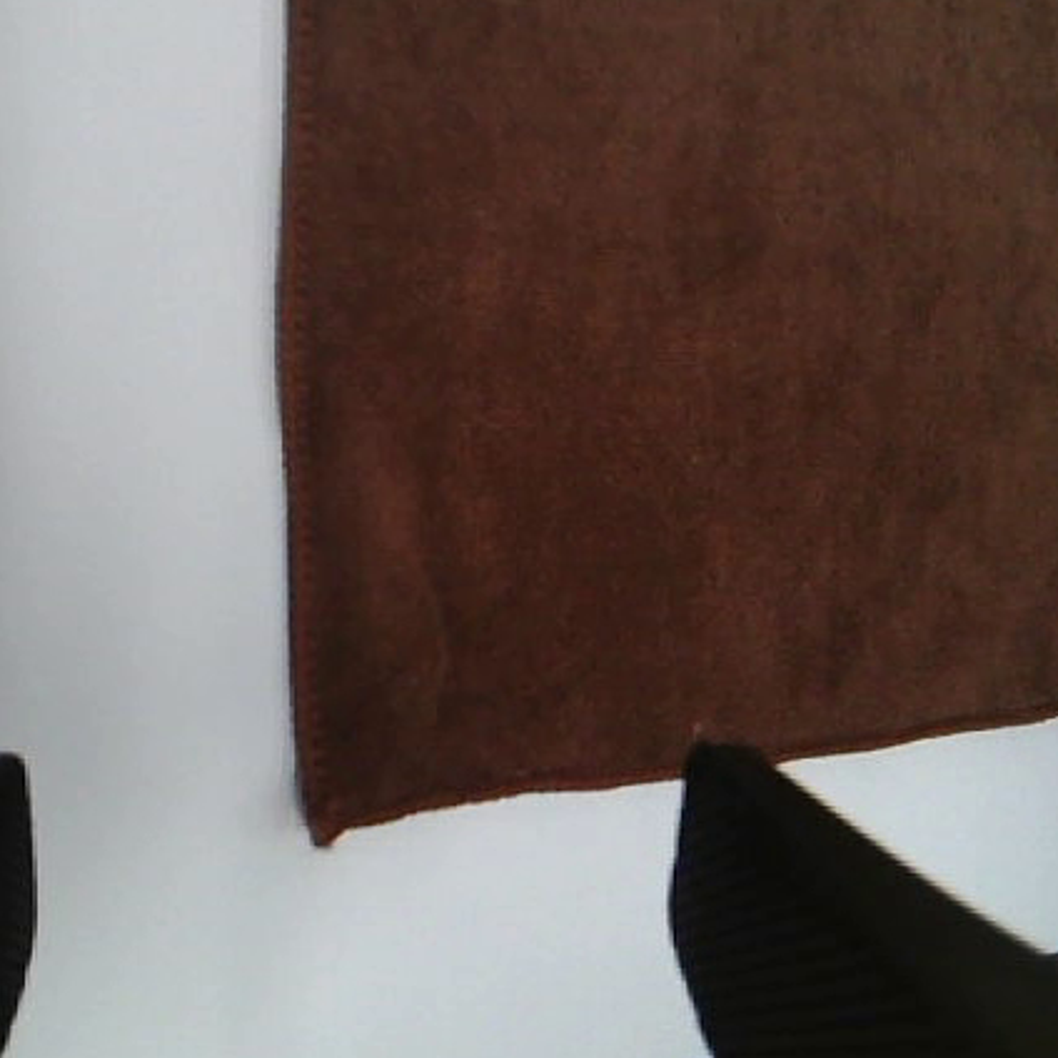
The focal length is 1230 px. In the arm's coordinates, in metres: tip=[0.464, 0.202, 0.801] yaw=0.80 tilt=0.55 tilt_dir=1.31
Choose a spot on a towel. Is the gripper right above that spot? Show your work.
Towel: pixel (707, 393)
Where the gripper would land: (108, 672)
Offset right in the picture ≈ 0.126 m
Offset up in the picture ≈ 0.043 m
Picture right, in the arm's axes = (cos(yaw), sin(yaw)) = (cos(0.80), sin(0.80)) = (0.697, 0.717)
Picture up, in the arm's axes = (-sin(yaw), cos(yaw)) = (-0.717, 0.697)
Move = offset right * picture right + offset up * picture up = 0.126 * (0.697, 0.717) + 0.043 * (-0.717, 0.697) = (0.057, 0.120) m
Target = tip + move = (0.464, 0.202) + (0.057, 0.120) = (0.521, 0.322) m
Distance to move = sqrt(0.057^2 + 0.120^2) = 0.133 m
Lined up (within 0.02 m)? 0.133 >= 0.02, so no
